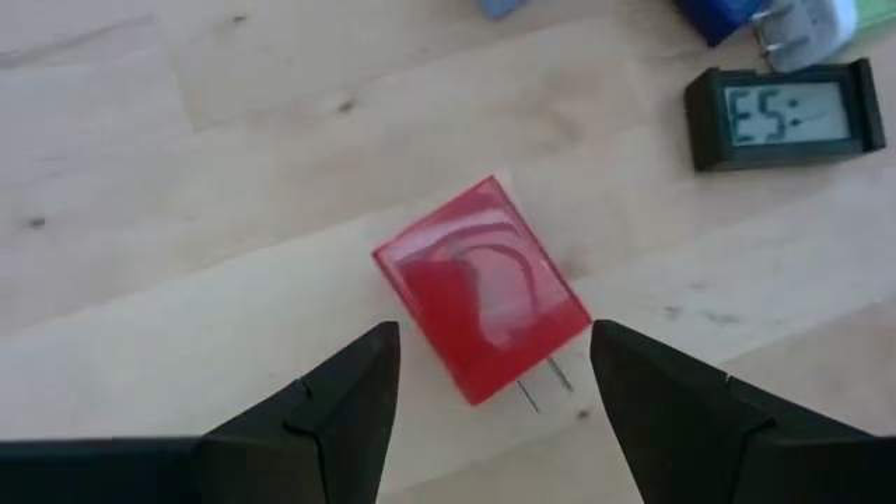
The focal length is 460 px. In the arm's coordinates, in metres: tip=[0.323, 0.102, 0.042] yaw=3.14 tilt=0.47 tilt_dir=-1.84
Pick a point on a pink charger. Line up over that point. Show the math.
Pink charger: at (496, 308)
Spot straight below the gripper: (476, 330)
Gap right in the picture ≈ 0.005 m
Gap up in the picture ≈ 0.006 m
Picture right, in the arm's axes = (cos(yaw), sin(yaw)) = (cos(3.14), sin(3.14)) = (-1.000, 0.002)
Picture up, in the arm's axes = (-sin(yaw), cos(yaw)) = (-0.002, -1.000)
Move = gap right × picture right + gap up × picture up = 0.005 × (-1.000, 0.002) + 0.006 × (-0.002, -1.000) = (-0.005, -0.006) m
Goal = tip + move = (0.323, 0.102) + (-0.005, -0.006) = (0.318, 0.096) m
Length of the move = √((-0.005)² + (-0.006)²) = 0.008 m
Lined up to begin with (within 0.02 m)? 0.008 < 0.02, so yes
